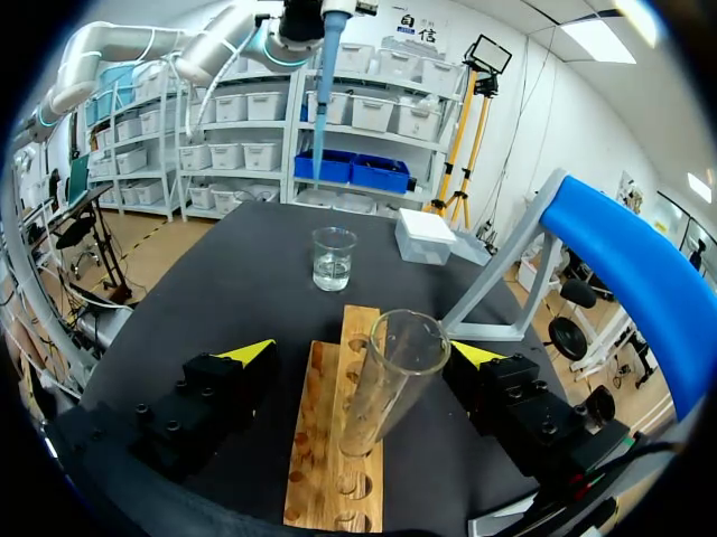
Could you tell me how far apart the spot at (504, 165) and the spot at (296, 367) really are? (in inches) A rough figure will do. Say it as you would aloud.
one hundred inches

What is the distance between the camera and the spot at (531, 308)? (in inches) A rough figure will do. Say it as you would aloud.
eleven inches

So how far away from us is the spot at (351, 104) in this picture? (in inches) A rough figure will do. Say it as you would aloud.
fifty-six inches

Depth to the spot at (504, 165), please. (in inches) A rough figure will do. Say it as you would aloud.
seventy-seven inches

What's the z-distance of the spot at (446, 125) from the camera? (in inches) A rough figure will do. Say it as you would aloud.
sixty-seven inches

